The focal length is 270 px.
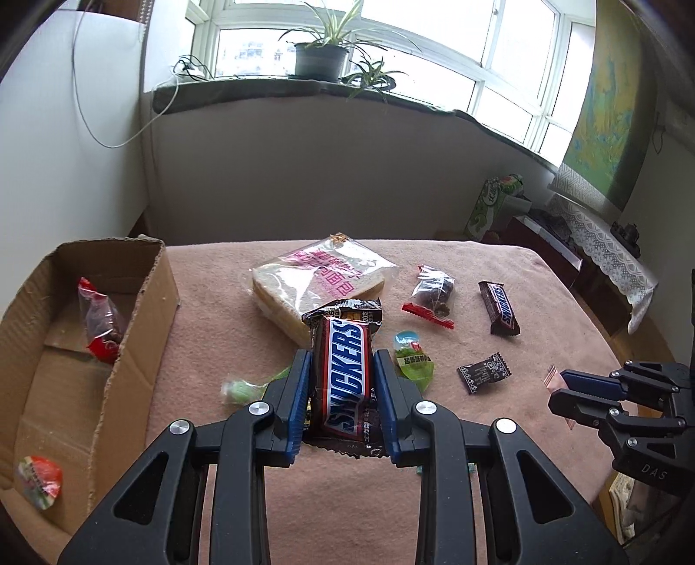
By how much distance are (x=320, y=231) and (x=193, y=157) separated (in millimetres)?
442

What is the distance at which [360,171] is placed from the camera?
70.9 centimetres

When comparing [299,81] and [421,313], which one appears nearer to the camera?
[421,313]

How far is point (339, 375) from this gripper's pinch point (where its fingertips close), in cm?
2.5

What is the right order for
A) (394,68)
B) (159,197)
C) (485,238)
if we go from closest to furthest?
1. (159,197)
2. (485,238)
3. (394,68)

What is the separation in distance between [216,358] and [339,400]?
0.435ft

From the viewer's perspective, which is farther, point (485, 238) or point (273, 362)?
point (485, 238)

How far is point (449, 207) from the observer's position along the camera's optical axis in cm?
88.7

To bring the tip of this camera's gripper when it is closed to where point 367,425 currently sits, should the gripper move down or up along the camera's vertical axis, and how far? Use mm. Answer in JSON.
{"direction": "down", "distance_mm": 18}

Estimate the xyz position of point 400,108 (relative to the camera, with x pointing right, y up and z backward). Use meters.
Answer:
(0.160, 0.489, -0.596)

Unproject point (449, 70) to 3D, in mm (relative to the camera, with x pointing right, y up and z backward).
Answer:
(652, 1326, -1116)

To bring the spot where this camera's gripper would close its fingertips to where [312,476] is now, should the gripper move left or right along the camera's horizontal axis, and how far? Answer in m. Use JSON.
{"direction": "left", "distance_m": 0.019}

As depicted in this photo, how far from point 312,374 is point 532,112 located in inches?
94.65

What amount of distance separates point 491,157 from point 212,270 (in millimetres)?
954

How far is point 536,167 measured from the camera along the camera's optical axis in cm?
82.7

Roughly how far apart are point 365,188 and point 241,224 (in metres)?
0.38

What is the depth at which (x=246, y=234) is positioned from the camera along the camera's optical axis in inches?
29.57

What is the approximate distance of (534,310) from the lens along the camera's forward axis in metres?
0.30

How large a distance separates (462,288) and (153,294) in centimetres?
32.2

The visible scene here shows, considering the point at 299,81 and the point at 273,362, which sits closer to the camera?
the point at 273,362

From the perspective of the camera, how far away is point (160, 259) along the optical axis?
16.9 cm

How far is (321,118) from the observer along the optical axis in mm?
573

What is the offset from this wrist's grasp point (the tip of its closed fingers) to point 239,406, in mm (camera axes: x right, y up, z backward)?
(-72, -48, -34)

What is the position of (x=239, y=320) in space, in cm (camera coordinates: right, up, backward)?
(-8.9, -2.8, -21.8)

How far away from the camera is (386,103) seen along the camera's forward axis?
579 millimetres

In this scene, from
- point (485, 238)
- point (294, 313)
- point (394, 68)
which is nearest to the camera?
point (294, 313)

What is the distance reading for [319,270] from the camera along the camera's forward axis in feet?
0.73
